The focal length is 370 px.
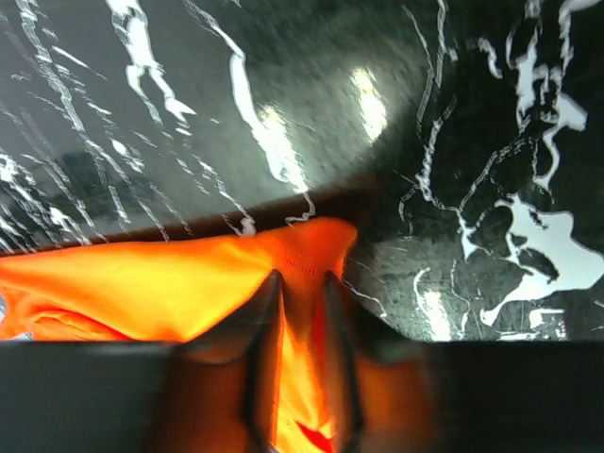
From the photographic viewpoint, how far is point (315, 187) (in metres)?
0.146

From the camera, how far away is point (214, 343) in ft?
0.263

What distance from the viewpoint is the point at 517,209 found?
4.45 inches

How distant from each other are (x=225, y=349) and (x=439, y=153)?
8.4 cm

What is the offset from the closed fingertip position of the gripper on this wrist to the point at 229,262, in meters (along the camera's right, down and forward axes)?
(-0.036, -0.003, 0.036)

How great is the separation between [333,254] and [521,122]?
0.077 metres

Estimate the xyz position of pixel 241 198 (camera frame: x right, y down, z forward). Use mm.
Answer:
(-30, -15, 171)

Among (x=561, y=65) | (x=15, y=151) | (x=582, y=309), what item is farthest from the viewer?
(x=15, y=151)

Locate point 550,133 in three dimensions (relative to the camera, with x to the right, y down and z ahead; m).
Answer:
(0.065, -0.026, 0.097)

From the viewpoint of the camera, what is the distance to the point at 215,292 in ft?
0.683

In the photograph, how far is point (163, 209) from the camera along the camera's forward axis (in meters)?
0.207

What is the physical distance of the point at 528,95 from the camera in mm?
94

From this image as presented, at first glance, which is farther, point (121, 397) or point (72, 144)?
point (72, 144)

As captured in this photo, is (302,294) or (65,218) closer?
(302,294)

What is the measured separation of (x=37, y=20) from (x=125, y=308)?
0.602 ft

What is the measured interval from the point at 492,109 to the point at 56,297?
33.1cm

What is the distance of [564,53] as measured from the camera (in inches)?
3.38

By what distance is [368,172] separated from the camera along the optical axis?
0.130m

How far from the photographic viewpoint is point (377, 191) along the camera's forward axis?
0.133 m

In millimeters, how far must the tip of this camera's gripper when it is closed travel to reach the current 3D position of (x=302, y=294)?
8

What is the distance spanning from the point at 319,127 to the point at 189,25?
5.9 centimetres

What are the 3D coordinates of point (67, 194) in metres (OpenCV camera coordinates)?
(-0.165, -0.025, 0.254)

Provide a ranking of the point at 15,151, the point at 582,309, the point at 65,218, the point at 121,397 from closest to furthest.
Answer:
the point at 121,397
the point at 582,309
the point at 15,151
the point at 65,218

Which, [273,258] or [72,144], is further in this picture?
[72,144]

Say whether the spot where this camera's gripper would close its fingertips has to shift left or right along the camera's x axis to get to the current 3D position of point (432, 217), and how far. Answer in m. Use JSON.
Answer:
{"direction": "right", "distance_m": 0.046}

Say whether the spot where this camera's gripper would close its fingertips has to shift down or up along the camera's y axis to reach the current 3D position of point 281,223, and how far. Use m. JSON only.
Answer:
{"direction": "up", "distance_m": 0.023}

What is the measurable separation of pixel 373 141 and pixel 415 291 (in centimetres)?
6.7
